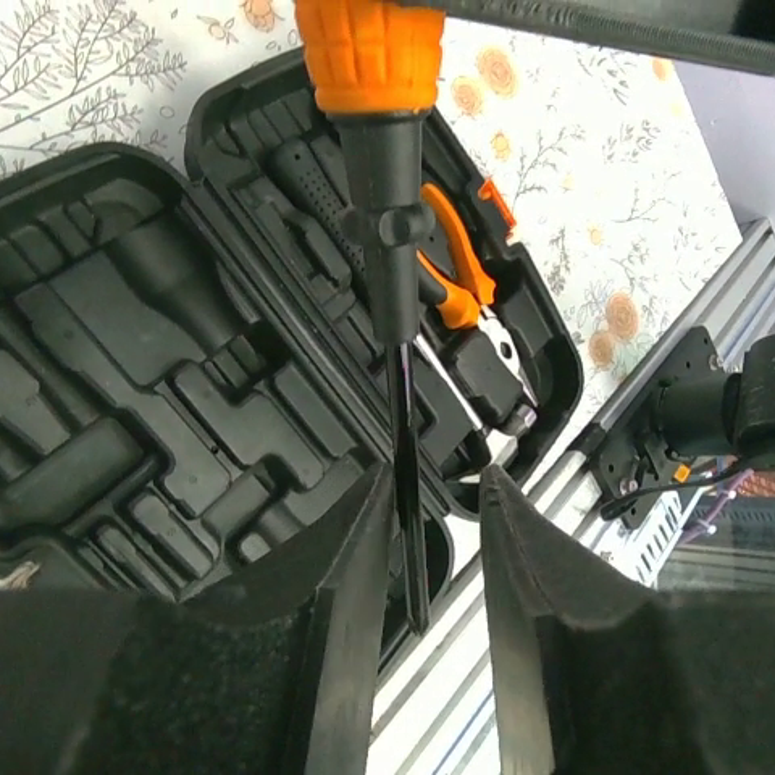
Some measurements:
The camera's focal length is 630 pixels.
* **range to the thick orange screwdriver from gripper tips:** 90 millimeters
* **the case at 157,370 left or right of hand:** left
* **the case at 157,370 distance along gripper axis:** 93 millimeters
